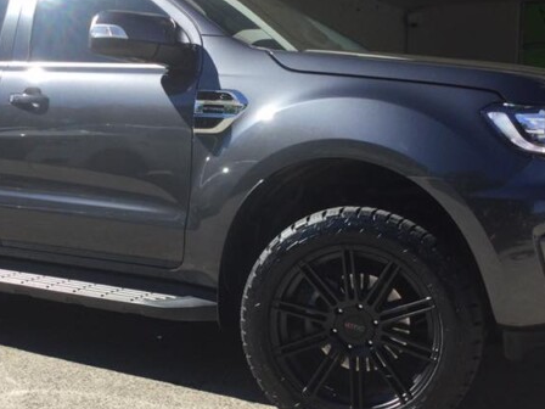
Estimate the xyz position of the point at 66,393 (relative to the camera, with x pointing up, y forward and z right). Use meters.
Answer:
(-0.85, 3.52, -0.93)

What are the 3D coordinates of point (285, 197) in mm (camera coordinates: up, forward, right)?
(27, 3297, 51)

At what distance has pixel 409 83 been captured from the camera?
9.65ft

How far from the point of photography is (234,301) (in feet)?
11.0

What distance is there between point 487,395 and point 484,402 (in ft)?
0.34

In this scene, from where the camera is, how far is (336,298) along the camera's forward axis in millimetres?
3040

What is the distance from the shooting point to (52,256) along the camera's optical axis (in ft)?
12.4

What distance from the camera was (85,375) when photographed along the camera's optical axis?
3.79 meters

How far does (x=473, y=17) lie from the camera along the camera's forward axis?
1368 cm

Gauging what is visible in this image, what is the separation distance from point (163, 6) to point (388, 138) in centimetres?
128

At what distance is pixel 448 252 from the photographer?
2.88 meters

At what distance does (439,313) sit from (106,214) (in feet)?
4.98

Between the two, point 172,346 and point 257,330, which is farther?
point 172,346

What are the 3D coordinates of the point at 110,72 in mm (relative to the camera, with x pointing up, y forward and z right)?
(591, 3558, -727)

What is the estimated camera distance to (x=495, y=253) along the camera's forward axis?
2764 mm

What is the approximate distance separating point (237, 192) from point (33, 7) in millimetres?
1605

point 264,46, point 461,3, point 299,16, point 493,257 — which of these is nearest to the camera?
point 493,257

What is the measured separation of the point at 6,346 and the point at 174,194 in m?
1.61

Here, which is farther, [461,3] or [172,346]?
[461,3]

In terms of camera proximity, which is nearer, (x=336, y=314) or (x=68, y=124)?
(x=336, y=314)

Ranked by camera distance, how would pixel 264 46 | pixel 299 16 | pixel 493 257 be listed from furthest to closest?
pixel 299 16, pixel 264 46, pixel 493 257

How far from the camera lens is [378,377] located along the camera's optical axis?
306cm

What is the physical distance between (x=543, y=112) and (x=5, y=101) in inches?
95.9
